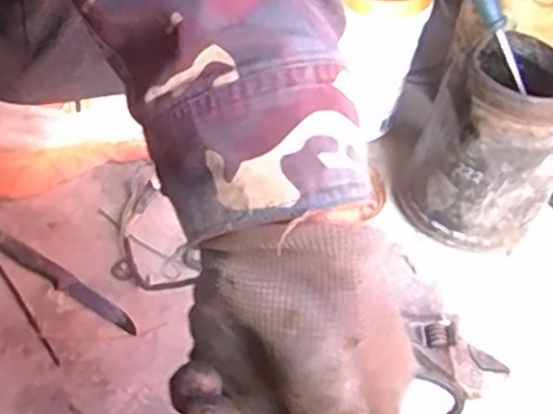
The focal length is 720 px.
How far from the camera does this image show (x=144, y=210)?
715 millimetres

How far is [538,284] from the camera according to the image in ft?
2.40

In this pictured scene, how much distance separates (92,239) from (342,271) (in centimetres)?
45.8

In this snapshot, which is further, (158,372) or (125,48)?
(158,372)

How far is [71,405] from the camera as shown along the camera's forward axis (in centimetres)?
55.6

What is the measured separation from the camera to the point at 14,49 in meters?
0.61

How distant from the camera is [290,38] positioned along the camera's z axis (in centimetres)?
27.1

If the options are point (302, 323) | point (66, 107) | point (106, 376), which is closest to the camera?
point (302, 323)

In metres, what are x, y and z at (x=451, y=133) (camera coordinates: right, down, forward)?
(0.158, -0.067, 0.669)

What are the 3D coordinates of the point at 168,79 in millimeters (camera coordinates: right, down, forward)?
(-43, -51, 286)

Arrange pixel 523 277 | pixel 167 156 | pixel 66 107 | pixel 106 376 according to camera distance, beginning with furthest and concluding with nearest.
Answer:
pixel 523 277 → pixel 66 107 → pixel 106 376 → pixel 167 156

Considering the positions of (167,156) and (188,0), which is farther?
(167,156)

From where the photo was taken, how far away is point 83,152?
71.5cm

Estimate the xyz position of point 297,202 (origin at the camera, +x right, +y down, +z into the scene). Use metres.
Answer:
(0.007, -0.002, 0.263)

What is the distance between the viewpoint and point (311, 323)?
0.855 ft

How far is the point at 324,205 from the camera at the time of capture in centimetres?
26.5

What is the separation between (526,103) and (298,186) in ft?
1.37

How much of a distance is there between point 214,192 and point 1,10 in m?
0.39

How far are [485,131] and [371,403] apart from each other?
42.0cm

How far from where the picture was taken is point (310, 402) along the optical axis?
0.26m

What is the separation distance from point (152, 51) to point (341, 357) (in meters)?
0.14

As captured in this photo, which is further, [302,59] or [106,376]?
[106,376]

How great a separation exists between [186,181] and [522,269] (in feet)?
1.79
